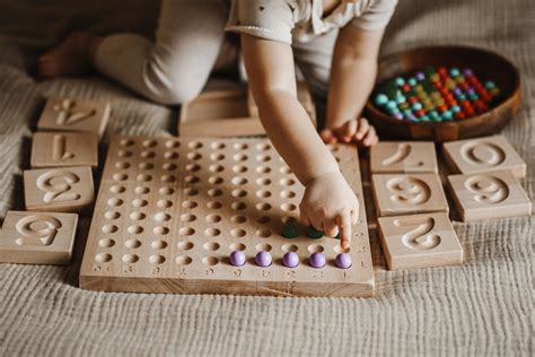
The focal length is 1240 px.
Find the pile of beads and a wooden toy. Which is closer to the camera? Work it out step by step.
Pile of beads: pixel (436, 95), depth ≈ 144.1 cm
Wooden toy: pixel (213, 223), depth ≈ 125.4 cm
Depths: 125.4 < 144.1
Closer: wooden toy
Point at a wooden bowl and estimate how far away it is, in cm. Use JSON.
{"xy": [455, 127], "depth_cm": 136.0}
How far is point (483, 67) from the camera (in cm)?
148.0
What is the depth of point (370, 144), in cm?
136.5
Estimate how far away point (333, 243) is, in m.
1.224
